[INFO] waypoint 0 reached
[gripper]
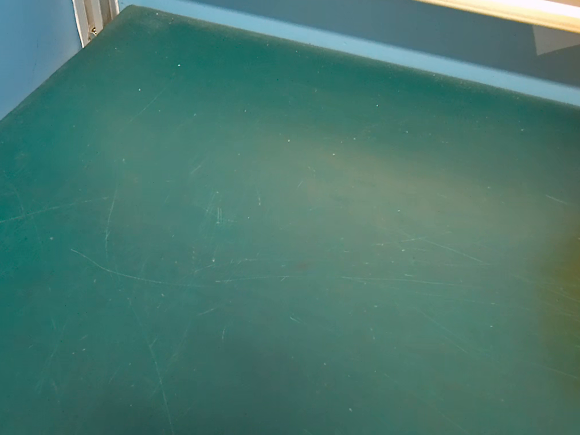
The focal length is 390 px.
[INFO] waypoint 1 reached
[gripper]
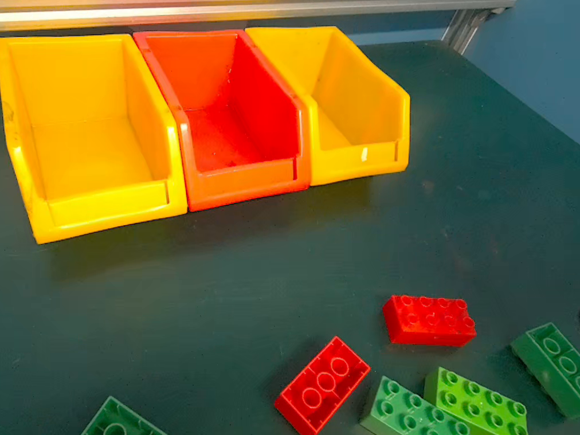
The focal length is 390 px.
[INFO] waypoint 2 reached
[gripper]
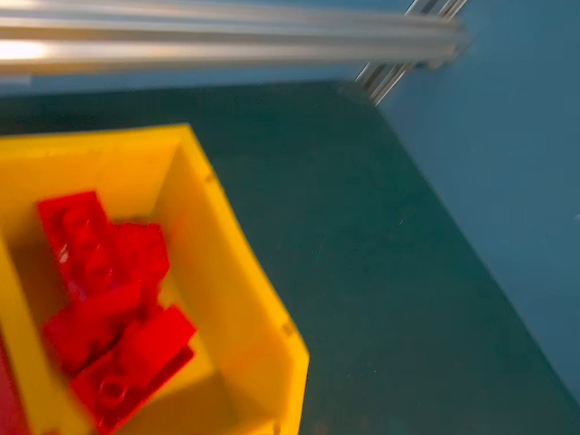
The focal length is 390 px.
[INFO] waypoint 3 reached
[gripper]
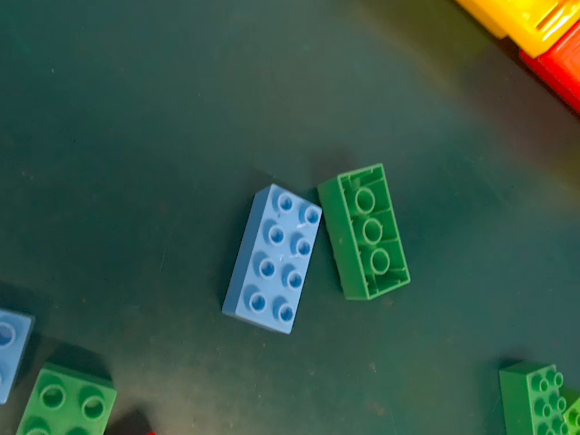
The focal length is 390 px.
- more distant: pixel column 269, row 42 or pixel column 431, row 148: pixel column 431, row 148
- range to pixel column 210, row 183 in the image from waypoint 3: 20.0 centimetres
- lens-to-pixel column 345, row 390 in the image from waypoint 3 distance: 22.5 centimetres
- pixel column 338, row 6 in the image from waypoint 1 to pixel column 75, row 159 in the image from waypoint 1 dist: 40.0 centimetres
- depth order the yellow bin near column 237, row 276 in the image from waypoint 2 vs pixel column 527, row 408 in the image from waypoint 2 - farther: pixel column 527, row 408 in the image from waypoint 2
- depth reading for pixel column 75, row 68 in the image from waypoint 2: 22.5 centimetres
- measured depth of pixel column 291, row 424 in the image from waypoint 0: 16.0 centimetres
